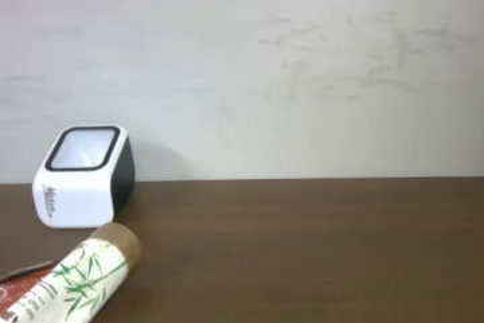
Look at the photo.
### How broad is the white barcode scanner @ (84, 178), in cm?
11.5 cm.

